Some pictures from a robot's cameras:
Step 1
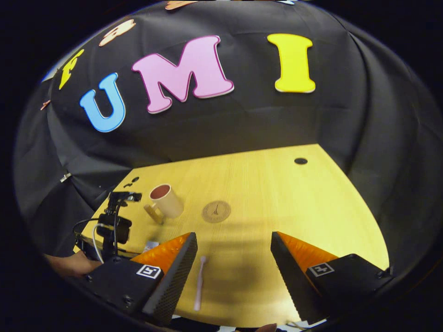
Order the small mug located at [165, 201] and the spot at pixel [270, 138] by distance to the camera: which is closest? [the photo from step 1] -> the small mug located at [165, 201]
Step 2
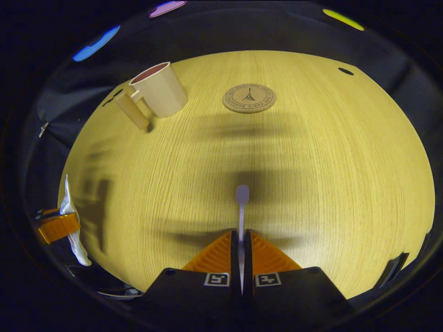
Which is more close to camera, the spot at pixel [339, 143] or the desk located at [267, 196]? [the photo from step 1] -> Going with the desk located at [267, 196].
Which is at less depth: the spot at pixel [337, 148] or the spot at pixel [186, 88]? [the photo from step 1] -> The spot at pixel [186, 88], by the look of it.
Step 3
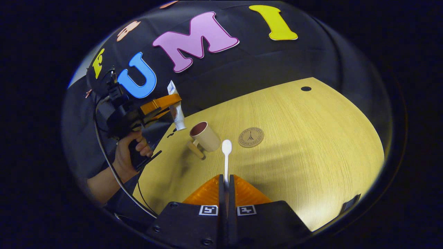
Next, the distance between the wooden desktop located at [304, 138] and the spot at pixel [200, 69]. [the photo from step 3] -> Roughly 0.544 meters in a straight line.
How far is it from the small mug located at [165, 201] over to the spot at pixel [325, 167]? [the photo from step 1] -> Approximately 0.551 meters.
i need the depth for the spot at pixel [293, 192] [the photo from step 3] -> I'd say 0.165 meters.
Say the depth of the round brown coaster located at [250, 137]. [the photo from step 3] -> Roughly 0.364 meters.
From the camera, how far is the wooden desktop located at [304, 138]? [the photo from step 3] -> I'd estimate 0.249 meters.
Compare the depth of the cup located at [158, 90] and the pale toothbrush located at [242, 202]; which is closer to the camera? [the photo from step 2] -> Pretty sure it's the pale toothbrush.
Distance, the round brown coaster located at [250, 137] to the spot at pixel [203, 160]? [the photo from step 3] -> About 0.192 meters.
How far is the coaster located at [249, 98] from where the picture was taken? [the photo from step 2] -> The camera is 0.229 meters from the coaster located at [249, 98].
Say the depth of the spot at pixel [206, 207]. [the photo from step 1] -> About 0.438 meters.
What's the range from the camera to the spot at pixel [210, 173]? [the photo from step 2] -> 0.187 meters, roughly.
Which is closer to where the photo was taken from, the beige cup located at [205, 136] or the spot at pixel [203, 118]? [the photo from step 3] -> The beige cup located at [205, 136] is the nearer one.
